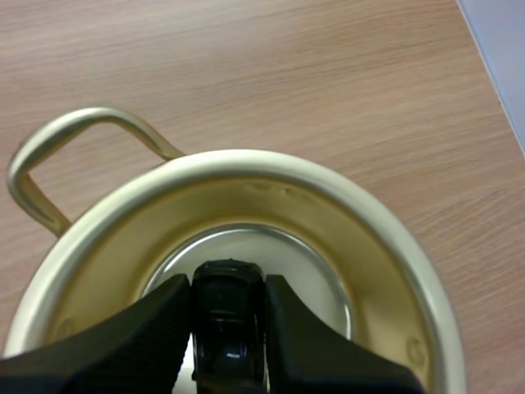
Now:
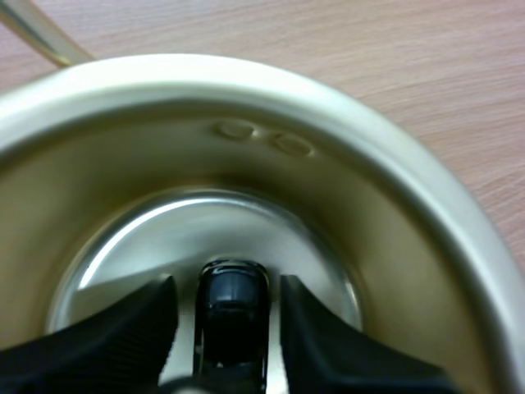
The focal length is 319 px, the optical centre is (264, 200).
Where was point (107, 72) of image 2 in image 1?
[192, 161]
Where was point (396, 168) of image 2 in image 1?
[355, 206]
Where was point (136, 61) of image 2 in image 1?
[207, 154]
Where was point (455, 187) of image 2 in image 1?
[390, 215]
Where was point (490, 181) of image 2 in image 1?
[443, 208]
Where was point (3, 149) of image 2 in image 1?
[137, 205]
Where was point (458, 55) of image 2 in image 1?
[412, 119]
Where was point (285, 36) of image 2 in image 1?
[288, 113]
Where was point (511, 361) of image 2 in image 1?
[428, 315]
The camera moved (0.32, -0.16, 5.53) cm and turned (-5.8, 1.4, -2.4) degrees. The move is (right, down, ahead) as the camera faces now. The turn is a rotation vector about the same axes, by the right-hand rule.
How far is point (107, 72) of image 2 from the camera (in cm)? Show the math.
Match in image 1: (192, 161)
Lens distortion: small
Without the rotation = (192, 161) rotated by (5.8, -1.4, 2.4) degrees = (185, 124)
Disparity in x = 185 - 107 = 78 px
Pixels from centre = 185 - 264 = -79 px
Depth = (focal length * move right - pixels from centre * move ahead) / disparity = (319 * 0.32 - (-79) * 5.53) / 78 = (102.08 - (-436.87)) / 78 = 538.95 / 78 = 6.9 cm
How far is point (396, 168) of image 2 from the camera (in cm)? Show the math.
Match in image 1: (355, 206)
Lens distortion: small
Without the rotation = (355, 206) rotated by (5.8, -1.4, 2.4) degrees = (347, 177)
Disparity in x = 347 - 396 = -49 px
Pixels from centre = 347 - 264 = 83 px
Depth = (focal length * move right - pixels from centre * move ahead) / disparity = (319 * 0.32 - 83 * 5.53) / (-49) = (102.08 - 458.99) / (-49) = -356.91 / (-49) = 7.3 cm
